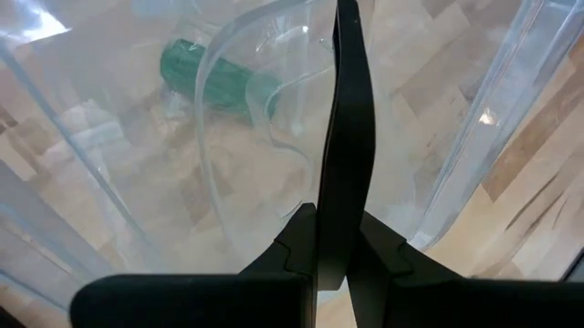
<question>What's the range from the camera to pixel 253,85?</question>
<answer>33.6 cm</answer>
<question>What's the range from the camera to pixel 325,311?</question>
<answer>36.6 cm</answer>
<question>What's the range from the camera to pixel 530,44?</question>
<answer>46.1 cm</answer>
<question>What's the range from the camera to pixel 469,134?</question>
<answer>42.5 cm</answer>
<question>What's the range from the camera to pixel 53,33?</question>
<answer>28.1 cm</answer>
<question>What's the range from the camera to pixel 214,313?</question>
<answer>3.6 cm</answer>
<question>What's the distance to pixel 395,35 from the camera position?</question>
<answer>38.9 cm</answer>
